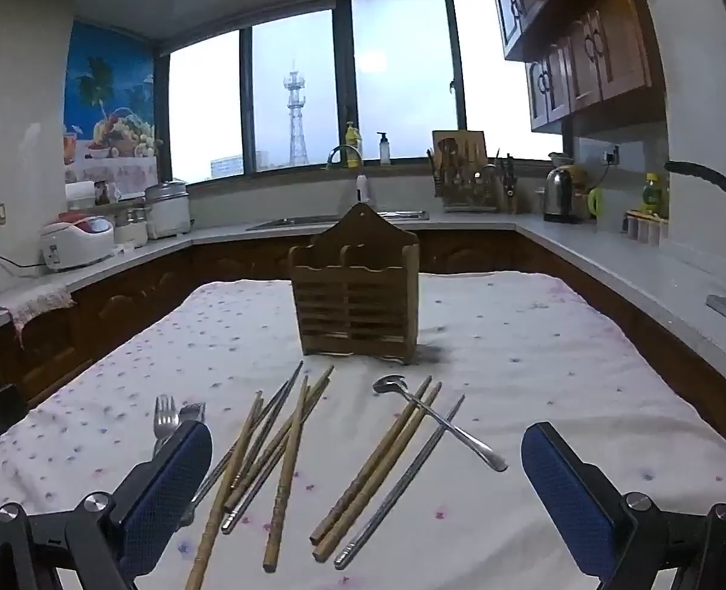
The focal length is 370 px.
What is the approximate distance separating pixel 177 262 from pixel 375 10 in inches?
69.25

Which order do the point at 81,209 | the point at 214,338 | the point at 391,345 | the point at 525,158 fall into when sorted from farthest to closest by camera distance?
the point at 525,158
the point at 81,209
the point at 214,338
the point at 391,345

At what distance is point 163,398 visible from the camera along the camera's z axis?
34.7 cm

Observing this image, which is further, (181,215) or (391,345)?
(181,215)

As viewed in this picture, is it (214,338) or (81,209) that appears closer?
(214,338)

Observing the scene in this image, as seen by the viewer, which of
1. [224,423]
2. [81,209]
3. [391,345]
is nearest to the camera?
[224,423]

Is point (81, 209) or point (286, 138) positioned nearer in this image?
point (81, 209)

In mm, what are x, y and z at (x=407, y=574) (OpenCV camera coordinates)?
(25, 154, 160)

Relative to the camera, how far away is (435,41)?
1690mm

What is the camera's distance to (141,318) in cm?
123.0

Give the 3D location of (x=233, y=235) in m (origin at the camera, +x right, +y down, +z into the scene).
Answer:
(-0.552, -0.260, 1.504)

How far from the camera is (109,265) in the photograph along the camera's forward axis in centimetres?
109.7

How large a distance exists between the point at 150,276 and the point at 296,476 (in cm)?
132.6

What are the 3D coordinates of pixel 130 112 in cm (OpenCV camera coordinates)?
(-142.5, -114.8, 174.2)

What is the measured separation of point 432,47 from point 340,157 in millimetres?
843

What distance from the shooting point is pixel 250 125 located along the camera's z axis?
78.37 inches

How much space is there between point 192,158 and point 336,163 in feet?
3.254

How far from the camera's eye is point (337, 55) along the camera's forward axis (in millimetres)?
1787

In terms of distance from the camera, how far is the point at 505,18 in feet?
4.616

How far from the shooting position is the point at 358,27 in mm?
1726

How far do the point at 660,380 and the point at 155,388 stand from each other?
0.576m

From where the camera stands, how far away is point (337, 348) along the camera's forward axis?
0.439 meters

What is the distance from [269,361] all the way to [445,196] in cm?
145.0
